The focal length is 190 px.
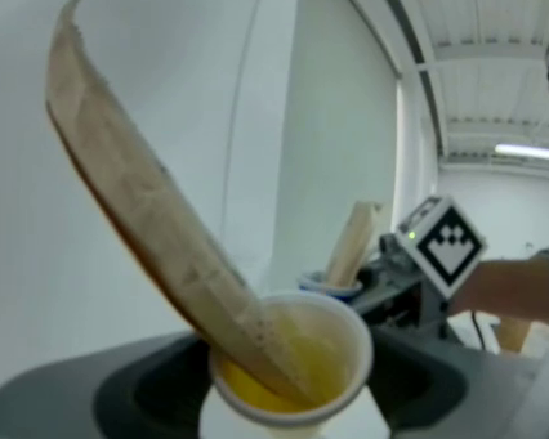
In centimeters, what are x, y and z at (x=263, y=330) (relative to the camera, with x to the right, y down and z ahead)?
(-0.5, 4.3, 6.9)

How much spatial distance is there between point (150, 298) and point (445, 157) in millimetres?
4751

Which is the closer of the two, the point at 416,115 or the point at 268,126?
the point at 268,126

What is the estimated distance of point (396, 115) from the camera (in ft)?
4.616

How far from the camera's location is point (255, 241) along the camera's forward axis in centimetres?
29.6

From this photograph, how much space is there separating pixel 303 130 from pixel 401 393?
0.643 meters

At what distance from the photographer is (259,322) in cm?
6.8

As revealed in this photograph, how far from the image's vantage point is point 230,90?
247 mm

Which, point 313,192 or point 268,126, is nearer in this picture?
point 268,126

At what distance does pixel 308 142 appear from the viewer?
608 mm

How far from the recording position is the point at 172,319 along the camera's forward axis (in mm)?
217

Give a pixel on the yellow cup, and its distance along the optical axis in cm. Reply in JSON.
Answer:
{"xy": [291, 362], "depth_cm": 7.7}

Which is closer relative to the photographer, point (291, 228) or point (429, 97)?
point (291, 228)

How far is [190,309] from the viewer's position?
0.061m

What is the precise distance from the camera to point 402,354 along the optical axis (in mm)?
60

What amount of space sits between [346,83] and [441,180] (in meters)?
3.820

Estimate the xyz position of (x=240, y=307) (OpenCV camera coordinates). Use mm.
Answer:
(-12, 31, 64)

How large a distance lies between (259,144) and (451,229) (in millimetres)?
264
